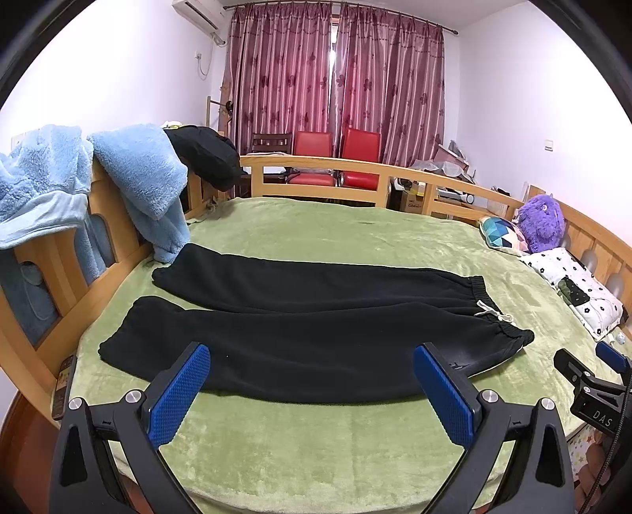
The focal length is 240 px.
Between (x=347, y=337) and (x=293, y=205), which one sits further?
(x=293, y=205)

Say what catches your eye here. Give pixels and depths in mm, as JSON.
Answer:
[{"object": "black pants", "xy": [316, 335], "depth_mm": 451}, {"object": "green bed cover", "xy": [316, 447], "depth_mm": 275}]

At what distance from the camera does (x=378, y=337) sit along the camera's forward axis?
1.484ft

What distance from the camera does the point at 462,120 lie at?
1942mm

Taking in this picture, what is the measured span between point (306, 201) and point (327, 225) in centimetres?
32.9

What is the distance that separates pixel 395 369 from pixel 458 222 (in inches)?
46.11

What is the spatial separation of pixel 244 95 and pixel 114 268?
235.8 cm

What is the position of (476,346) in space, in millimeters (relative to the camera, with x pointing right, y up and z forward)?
(366, -161, 436)

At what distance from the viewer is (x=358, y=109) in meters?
2.027

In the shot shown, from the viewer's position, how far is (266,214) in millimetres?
1053

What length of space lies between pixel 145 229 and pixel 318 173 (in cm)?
164.8

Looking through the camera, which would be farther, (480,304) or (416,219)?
(416,219)

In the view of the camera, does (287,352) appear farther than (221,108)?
No

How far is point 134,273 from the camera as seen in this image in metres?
0.587

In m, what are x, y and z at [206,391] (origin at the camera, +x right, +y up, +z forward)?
(-0.171, -0.188, 0.335)

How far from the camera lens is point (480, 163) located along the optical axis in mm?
1779

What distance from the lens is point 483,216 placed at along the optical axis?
1.192 m

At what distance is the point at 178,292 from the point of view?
536 millimetres
